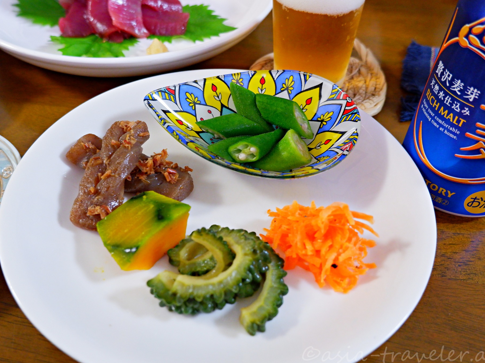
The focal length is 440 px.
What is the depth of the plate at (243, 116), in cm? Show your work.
Endpoints: (151, 113), (360, 113)
Physical size ≈ 12.7 cm
Size in pixels = 360 − 151 = 209 px
Distance from the camera = focal length × physical size / size in pixels = 440 × 12.7 / 209 = 26.7 cm
